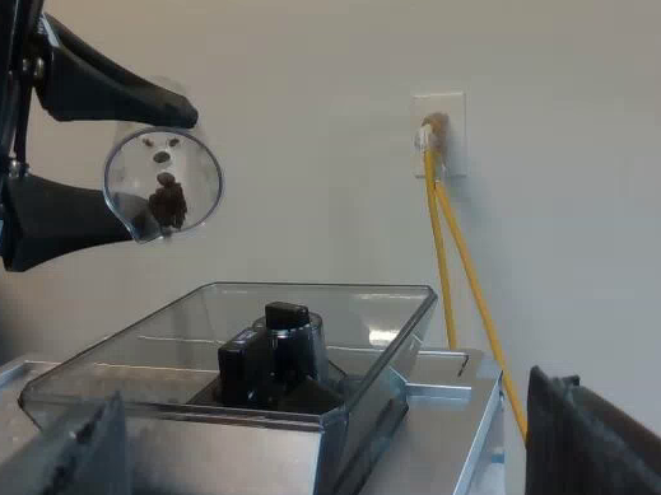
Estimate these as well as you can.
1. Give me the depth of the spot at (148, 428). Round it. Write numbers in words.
Thirty centimetres.
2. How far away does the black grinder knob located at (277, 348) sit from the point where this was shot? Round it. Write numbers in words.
Thirty-seven centimetres.
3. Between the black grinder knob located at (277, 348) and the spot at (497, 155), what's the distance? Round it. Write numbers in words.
Eighty-one centimetres.
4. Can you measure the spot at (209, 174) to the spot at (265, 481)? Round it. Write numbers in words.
Fifteen centimetres.
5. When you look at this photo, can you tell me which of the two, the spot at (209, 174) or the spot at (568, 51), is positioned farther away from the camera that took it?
The spot at (568, 51).
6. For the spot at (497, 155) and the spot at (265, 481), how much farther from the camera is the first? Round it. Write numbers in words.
Eighty-four centimetres.
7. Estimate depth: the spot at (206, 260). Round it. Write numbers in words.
One hundred thirty-two centimetres.
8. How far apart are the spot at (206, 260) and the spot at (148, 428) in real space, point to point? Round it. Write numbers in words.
One hundred three centimetres.
